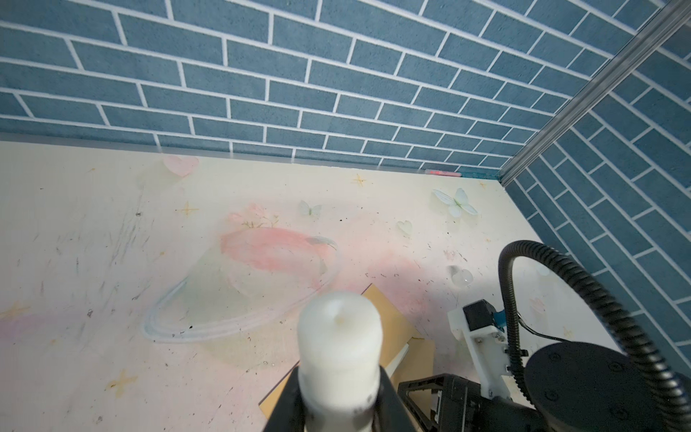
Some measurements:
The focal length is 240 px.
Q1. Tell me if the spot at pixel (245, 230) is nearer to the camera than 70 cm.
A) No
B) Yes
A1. B)

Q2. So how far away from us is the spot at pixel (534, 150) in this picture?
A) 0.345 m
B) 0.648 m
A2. B)

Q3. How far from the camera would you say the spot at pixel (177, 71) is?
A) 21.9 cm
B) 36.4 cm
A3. B)

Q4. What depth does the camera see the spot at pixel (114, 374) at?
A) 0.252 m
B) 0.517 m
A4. A)

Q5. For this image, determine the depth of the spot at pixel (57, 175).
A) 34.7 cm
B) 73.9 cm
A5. A)

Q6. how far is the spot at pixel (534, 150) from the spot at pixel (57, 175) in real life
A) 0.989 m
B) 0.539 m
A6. A)

